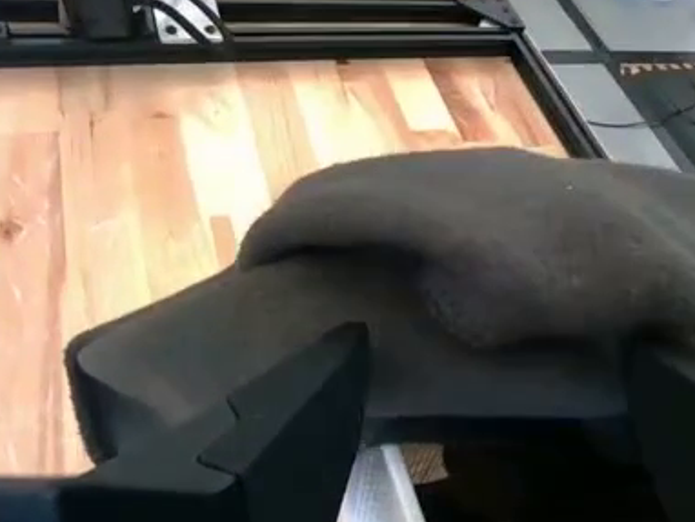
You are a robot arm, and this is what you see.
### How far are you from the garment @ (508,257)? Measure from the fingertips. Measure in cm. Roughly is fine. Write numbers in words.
Two centimetres

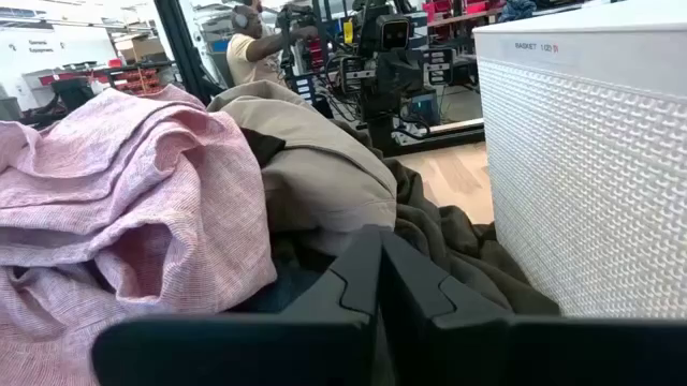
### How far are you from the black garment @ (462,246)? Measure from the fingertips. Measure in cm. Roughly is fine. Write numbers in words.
Twenty-six centimetres

